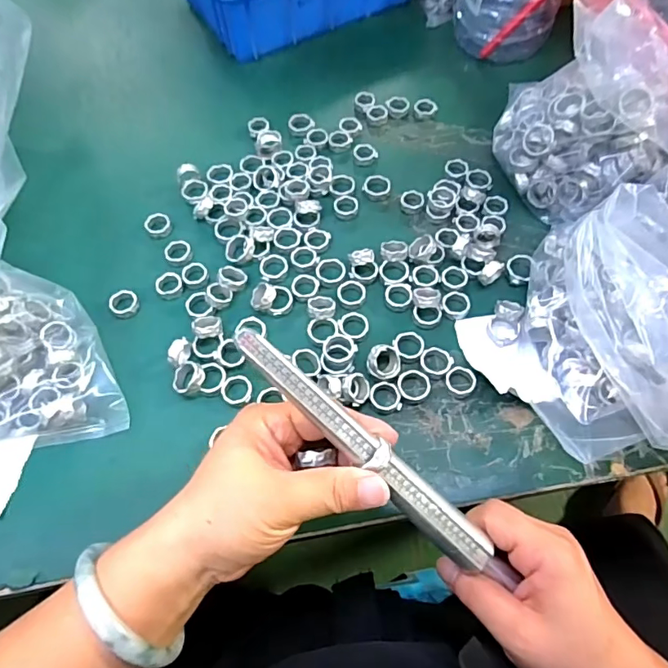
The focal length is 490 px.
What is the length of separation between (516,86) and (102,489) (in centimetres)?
50.3

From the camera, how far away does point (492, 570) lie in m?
0.276

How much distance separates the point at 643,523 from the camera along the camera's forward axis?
0.794 meters

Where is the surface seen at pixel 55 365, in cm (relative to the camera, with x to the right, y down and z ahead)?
(-19.1, 2.2, 33.6)

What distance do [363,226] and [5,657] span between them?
1.147 feet

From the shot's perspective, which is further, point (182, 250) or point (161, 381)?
point (182, 250)

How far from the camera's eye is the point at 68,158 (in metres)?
0.455

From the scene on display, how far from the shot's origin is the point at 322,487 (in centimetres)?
23.3

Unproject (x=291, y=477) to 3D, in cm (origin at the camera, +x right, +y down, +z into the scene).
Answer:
(-2.0, 6.8, 23.5)

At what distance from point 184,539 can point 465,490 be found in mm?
173

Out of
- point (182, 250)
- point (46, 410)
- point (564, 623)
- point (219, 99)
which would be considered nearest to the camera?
point (564, 623)

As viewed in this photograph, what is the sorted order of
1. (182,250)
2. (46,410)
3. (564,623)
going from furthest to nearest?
(182,250) > (46,410) > (564,623)

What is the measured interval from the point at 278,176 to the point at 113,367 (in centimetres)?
20.9

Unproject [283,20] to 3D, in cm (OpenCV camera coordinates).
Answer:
(-5.1, -32.0, 50.2)

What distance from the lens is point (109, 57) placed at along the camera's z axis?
0.537m

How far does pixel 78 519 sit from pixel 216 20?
1.597ft

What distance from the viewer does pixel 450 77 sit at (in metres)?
0.501

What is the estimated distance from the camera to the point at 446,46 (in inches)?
20.72

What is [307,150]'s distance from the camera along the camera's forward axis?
1.464ft

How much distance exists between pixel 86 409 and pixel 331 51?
432 mm

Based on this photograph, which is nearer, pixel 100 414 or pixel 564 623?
pixel 564 623

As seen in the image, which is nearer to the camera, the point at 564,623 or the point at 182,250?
the point at 564,623

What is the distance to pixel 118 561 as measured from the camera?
0.230 m
